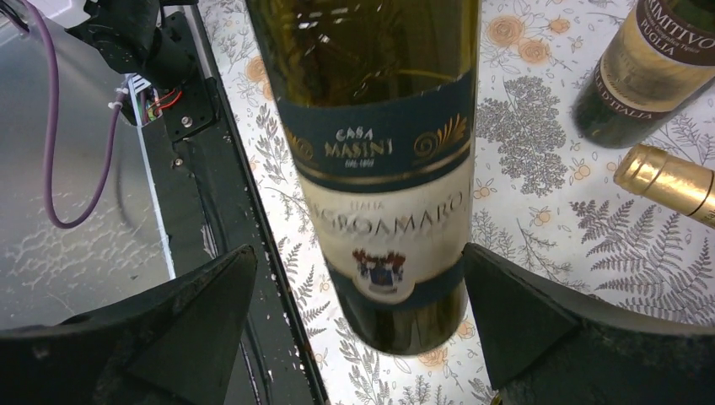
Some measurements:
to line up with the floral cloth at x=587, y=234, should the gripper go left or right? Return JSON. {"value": "right"}
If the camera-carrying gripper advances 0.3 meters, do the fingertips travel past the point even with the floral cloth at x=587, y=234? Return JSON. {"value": true}
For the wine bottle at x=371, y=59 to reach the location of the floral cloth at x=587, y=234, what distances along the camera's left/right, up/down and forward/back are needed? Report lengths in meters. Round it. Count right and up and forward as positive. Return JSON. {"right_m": 0.21, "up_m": -0.06, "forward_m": 0.25}
